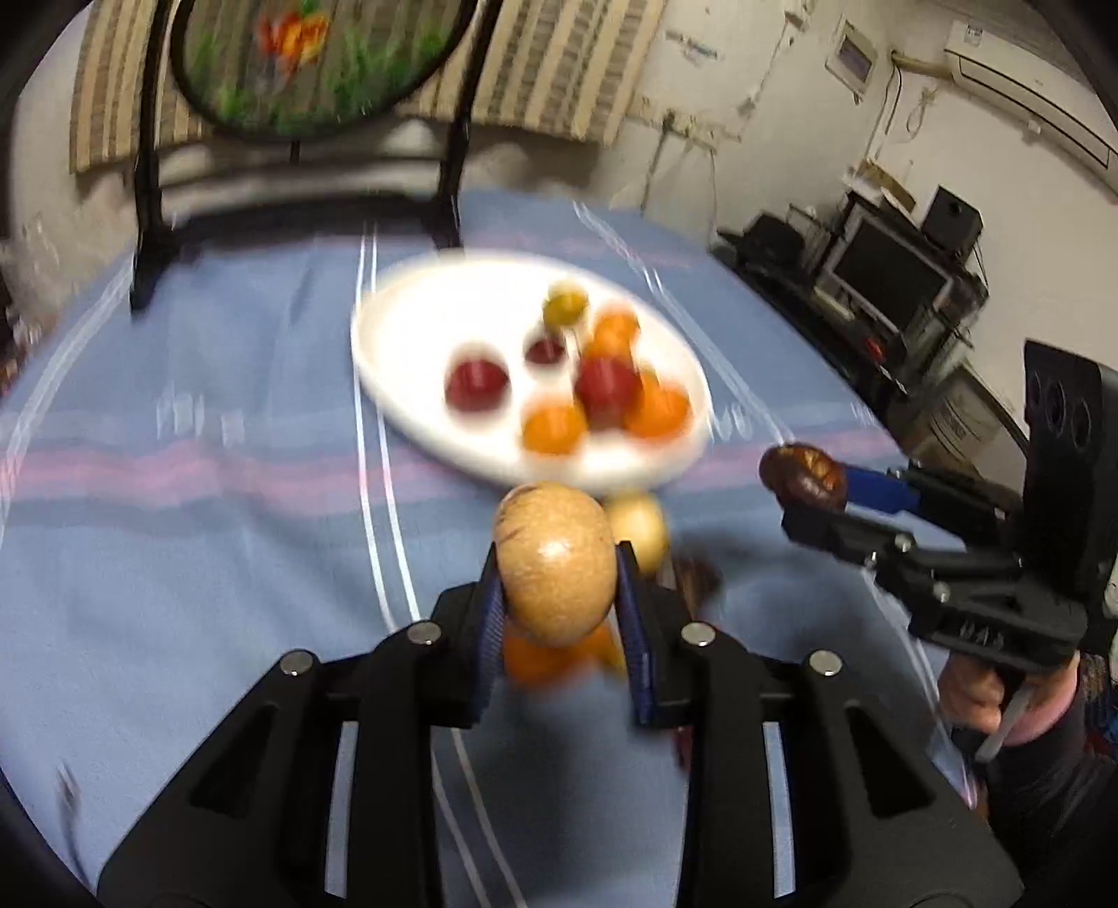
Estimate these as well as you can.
> Consider two claims. First: the dark fruit seen at [479, 383] is farther from the lens than the tan round fruit seen at [557, 559]. Second: the tan round fruit seen at [557, 559] is farther from the lens than the dark fruit seen at [479, 383]. Which one is wrong, the second claim or the first claim?
The second claim.
> With a depth crop keeping only points farther than some threshold, which of the dark fruit seen at [479, 383] or the tan round fruit seen at [557, 559] could be kept while the other is removed?
The dark fruit.
